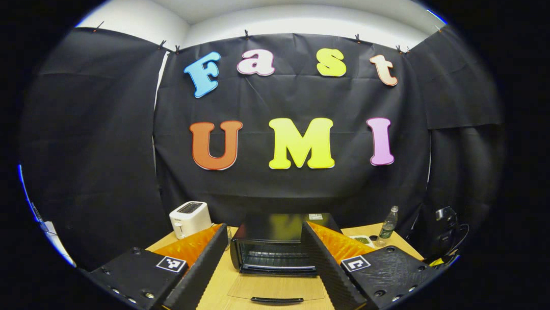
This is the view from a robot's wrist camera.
1. So how far away from us is point <231, 136> in this picture?
0.785 m
2. So how far away from us is point <163, 201> in this picture?
0.787 m
3. So how far away from us is point <221, 161> in this picture?
0.786 m
